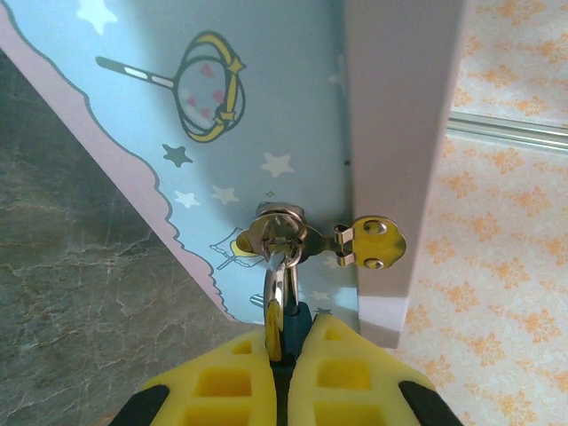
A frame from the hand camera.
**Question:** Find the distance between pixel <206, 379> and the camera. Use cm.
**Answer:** 7.0 cm

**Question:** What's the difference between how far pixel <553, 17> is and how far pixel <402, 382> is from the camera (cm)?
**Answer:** 39.1 cm

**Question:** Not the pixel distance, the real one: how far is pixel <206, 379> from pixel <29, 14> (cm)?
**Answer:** 7.5 cm

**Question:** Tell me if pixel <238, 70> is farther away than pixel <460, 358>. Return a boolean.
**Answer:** false

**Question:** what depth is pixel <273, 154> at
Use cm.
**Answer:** 7.3 cm

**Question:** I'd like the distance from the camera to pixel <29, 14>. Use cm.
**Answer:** 6.2 cm

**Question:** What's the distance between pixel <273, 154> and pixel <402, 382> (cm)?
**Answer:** 5.0 cm

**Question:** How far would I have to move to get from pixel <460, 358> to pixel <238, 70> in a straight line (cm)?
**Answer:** 70.7 cm

